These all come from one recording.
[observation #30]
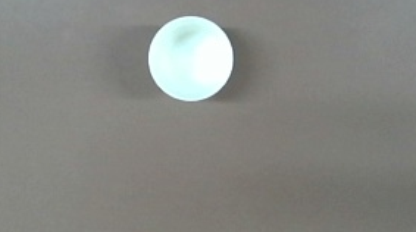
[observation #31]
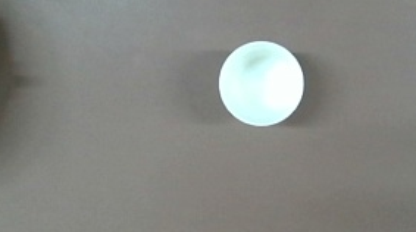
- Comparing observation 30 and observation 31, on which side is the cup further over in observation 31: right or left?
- right
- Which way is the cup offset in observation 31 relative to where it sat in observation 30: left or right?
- right
